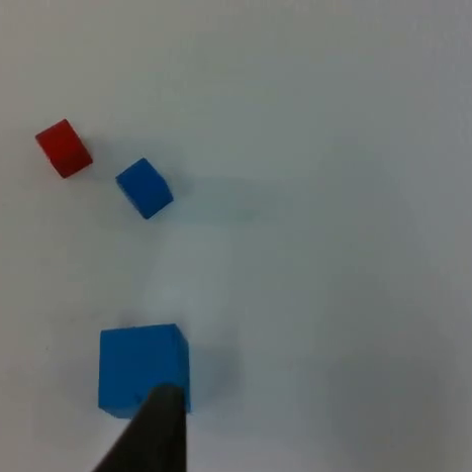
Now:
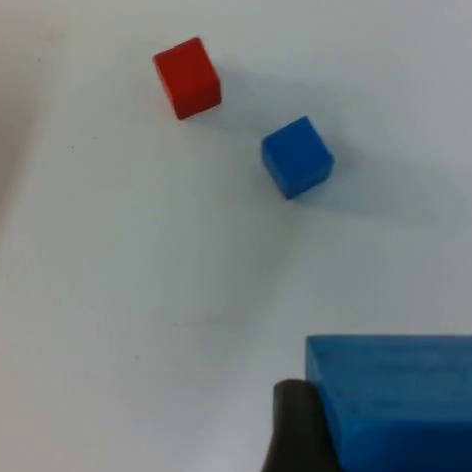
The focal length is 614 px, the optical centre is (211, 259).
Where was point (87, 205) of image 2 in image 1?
[1, 249]
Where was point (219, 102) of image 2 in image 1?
[91, 162]
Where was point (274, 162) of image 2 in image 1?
[126, 193]
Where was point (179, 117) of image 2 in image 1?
[63, 177]
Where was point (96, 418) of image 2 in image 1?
[17, 399]
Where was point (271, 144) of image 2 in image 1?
[122, 181]
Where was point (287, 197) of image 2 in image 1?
[145, 218]
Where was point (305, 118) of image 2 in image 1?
[143, 159]
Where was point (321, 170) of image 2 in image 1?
[164, 194]
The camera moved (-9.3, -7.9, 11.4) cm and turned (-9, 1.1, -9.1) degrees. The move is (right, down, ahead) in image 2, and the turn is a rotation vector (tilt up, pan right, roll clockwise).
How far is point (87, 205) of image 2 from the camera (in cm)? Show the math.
Same point in image 1: (1, 249)
Lens distortion: small
Without the rotation = (1, 249) rotated by (9, -1.1, 9.1) degrees = (-4, 116)
Shift in x = -4 - 87 = -91 px
Pixels from centre = -4 - 211 = -215 px
Depth = (focal length · move right - pixels from centre · move ahead) / shift = (614 · (-9.3) - (-215) · 11.4) / (-91) = (-5710.2 - (-2451)) / (-91) = -3259.2 / (-91) = 35.8 cm
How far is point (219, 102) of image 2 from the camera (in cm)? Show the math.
Same point in image 1: (91, 162)
Lens distortion: small
Without the rotation = (91, 162) rotated by (9, -1.1, 9.1) degrees = (99, 40)
Shift in x = 99 - 219 = -120 px
Pixels from centre = 99 - 211 = -112 px
Depth = (focal length · move right - pixels from centre · move ahead) / shift = (614 · (-9.3) - (-112) · 11.4) / (-120) = (-5710.2 - (-1276.8)) / (-120) = -4433.4 / (-120) = 36.9 cm
